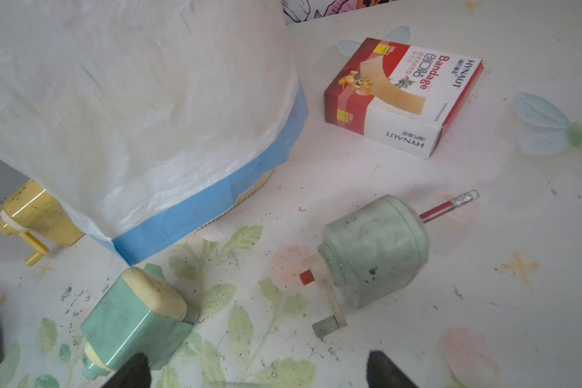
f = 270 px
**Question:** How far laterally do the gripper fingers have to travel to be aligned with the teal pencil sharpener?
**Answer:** Left by 9.4 cm.

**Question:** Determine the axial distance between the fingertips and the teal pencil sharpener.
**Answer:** ~8.9 cm.

